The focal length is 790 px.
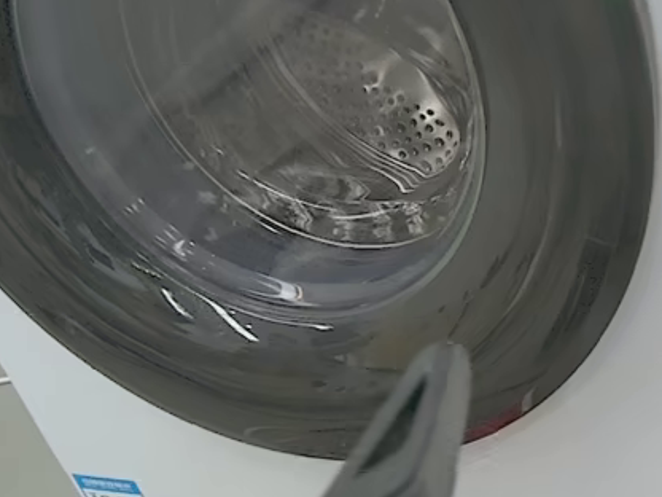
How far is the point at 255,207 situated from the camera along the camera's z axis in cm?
60.1

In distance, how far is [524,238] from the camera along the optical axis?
17.03 inches

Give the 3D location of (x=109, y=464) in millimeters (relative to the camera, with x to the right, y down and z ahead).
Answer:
(-187, 190, 765)

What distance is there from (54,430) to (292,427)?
278 millimetres

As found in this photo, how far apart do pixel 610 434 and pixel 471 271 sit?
162 mm

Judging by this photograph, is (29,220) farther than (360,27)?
Yes

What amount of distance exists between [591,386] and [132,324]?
31.8 cm

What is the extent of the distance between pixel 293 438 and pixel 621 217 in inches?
11.99

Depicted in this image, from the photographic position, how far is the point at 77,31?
0.569m

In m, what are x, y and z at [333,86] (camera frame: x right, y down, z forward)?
(0.004, -0.100, 0.521)

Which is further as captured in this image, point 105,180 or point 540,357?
point 105,180

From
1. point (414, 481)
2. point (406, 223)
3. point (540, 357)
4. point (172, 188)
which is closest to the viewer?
point (414, 481)

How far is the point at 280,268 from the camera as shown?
23.79 inches

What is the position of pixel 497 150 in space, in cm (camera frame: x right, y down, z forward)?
(8.6, -5.4, 42.4)

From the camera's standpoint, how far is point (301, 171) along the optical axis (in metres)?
0.566

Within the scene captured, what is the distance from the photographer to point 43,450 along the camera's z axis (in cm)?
111.7

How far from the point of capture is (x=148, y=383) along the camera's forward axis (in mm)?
626

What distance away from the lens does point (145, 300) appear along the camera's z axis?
0.605 metres

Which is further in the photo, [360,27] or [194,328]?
[194,328]

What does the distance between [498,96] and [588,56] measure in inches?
2.44

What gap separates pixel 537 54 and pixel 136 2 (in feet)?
0.891

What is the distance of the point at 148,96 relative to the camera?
58.6 centimetres

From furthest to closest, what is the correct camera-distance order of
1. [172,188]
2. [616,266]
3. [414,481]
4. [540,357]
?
1. [172,188]
2. [540,357]
3. [616,266]
4. [414,481]
